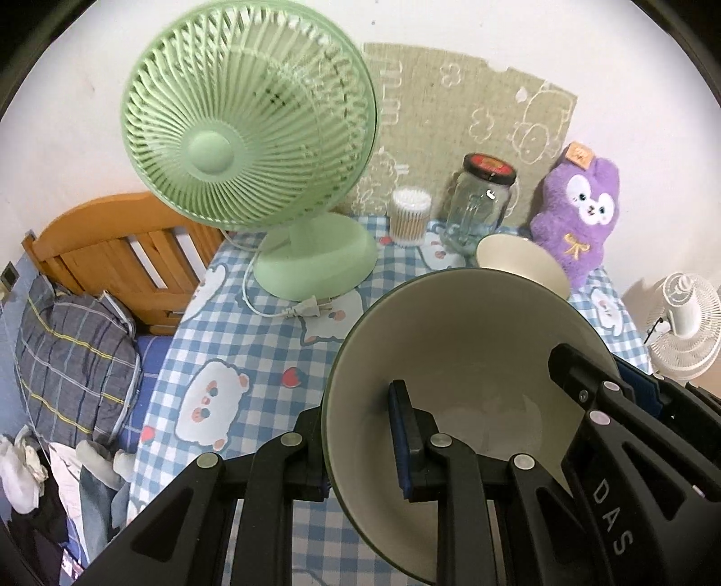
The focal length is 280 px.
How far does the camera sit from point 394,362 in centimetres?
11.7

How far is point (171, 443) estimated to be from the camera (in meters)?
0.215

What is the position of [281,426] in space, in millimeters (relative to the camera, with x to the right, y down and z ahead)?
(-79, 106, 240)

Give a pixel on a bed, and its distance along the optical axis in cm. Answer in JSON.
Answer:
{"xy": [154, 357], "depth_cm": 59.1}

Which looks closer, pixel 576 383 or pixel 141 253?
pixel 576 383

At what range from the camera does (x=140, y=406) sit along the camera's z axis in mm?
510

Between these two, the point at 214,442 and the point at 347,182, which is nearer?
the point at 347,182

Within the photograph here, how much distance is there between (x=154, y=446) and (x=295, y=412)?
0.566 feet

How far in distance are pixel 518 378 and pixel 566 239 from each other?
31.7 centimetres

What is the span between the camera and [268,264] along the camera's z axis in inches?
13.56

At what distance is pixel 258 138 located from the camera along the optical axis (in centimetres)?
13.6

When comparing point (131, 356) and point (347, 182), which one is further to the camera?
point (131, 356)

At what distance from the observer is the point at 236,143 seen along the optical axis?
0.444 feet

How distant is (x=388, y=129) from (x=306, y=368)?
0.326 m

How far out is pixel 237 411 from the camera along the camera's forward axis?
9.66 inches

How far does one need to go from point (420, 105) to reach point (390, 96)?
4.1 centimetres

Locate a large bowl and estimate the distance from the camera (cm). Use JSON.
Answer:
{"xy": [473, 343], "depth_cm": 12.9}

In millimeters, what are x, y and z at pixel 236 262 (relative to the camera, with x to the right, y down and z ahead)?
(-187, -77, 371)

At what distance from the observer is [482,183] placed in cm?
28.7
